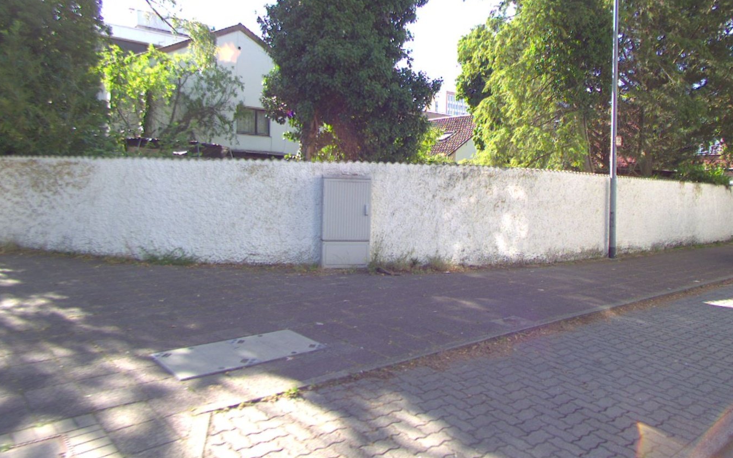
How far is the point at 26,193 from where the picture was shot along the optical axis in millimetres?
9285

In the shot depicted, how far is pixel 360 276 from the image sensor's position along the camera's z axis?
7.86 metres

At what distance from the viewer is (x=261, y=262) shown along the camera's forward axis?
866cm

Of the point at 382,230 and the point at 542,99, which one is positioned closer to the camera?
the point at 382,230

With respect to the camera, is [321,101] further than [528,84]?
No

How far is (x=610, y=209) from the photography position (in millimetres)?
11595

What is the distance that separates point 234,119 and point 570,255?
653 inches

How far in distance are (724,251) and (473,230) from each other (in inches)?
316

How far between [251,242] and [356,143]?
3.26 m

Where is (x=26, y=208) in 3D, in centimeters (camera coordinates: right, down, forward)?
(-571, -34, 932)

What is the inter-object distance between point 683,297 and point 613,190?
4296mm

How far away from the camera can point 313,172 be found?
339 inches

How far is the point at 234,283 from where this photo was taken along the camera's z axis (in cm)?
702

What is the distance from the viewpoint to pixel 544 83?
1470 centimetres

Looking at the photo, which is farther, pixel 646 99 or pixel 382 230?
pixel 646 99

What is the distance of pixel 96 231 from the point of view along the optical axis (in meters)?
8.90

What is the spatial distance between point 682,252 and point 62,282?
12723mm

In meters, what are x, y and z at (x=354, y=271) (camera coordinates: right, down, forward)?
(-0.18, 0.61, 8.29)

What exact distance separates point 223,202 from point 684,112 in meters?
11.7

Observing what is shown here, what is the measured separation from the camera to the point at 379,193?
8.84 meters

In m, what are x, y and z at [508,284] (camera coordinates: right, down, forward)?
(2.02, 0.75, 7.67)

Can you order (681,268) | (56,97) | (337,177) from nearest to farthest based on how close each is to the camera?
(337,177) < (681,268) < (56,97)

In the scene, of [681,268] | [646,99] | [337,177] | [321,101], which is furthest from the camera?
[646,99]
